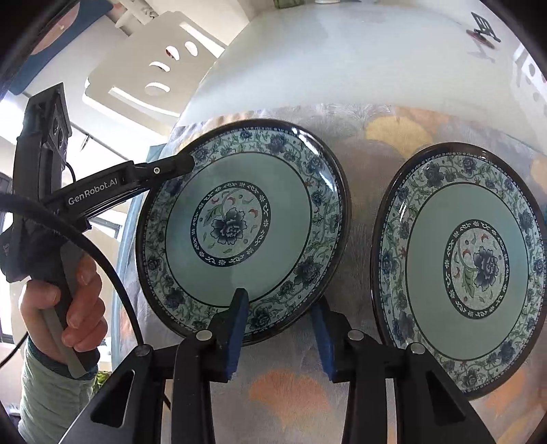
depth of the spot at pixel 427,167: 10.6 cm
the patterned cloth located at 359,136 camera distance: 13.8 cm
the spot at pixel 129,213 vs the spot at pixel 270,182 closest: The spot at pixel 270,182
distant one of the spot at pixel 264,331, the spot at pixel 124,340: The spot at pixel 124,340
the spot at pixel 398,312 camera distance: 9.8 cm
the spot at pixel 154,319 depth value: 16.0 cm
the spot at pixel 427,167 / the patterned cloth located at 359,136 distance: 5.7 cm
